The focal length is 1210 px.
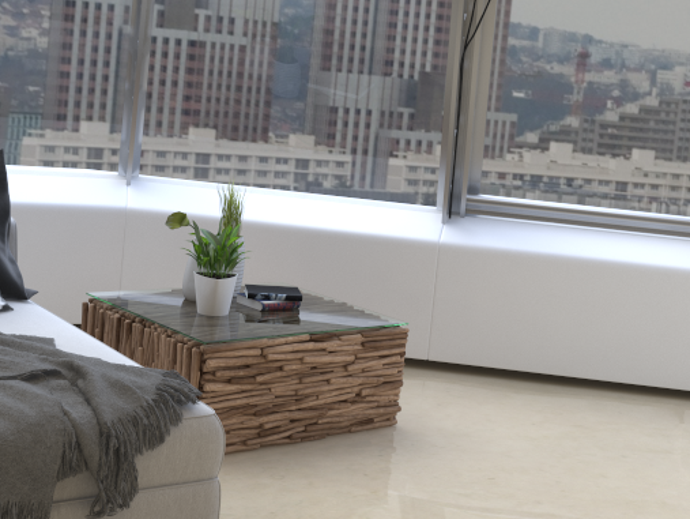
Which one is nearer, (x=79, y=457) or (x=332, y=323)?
(x=79, y=457)

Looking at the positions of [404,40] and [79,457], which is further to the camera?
[404,40]

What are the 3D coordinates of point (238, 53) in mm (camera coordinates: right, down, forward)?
(-539, -1045, 6147)

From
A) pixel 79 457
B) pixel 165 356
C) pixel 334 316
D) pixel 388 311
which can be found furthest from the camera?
pixel 388 311

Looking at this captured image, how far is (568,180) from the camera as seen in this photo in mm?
6100

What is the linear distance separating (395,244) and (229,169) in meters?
1.11

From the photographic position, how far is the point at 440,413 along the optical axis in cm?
519

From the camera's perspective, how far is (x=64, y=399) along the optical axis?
3.35 metres

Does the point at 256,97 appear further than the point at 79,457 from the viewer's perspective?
Yes

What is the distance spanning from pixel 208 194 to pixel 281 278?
62 centimetres

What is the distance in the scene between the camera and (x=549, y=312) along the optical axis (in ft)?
18.9

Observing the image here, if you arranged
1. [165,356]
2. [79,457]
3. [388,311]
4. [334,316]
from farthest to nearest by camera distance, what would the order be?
[388,311] → [334,316] → [165,356] → [79,457]

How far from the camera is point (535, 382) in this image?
19.2 ft

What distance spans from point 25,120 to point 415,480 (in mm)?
3030

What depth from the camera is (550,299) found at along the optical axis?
5742mm

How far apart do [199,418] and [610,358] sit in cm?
281

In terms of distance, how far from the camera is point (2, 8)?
19.4ft

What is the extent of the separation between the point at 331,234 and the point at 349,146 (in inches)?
23.6

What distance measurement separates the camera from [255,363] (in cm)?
444

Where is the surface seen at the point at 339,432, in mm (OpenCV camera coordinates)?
(-17, 667, 4778)

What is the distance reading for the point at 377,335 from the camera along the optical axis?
15.7 feet

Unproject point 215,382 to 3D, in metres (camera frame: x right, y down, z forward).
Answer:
(-0.45, 0.43, 4.36)

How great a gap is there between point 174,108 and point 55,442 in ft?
11.2
